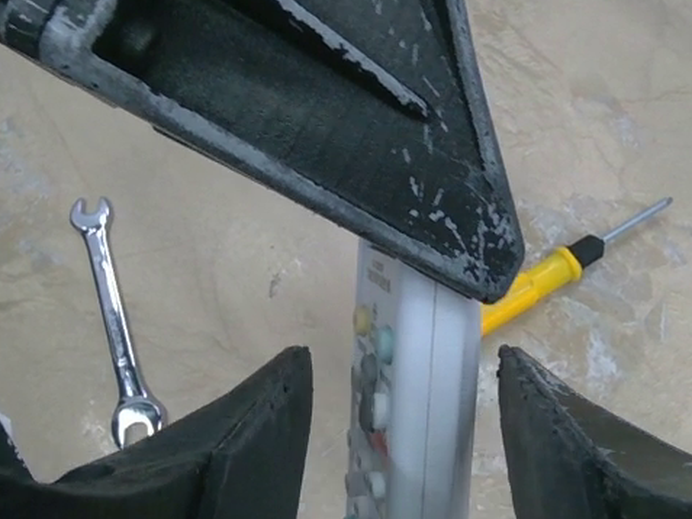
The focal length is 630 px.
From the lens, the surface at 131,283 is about 0.33 m away.
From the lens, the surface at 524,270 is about 0.32 m away.
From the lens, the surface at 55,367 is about 0.32 m away.
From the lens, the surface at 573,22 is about 0.37 m away.
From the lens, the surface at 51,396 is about 0.32 m away.
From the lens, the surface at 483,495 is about 0.28 m away.
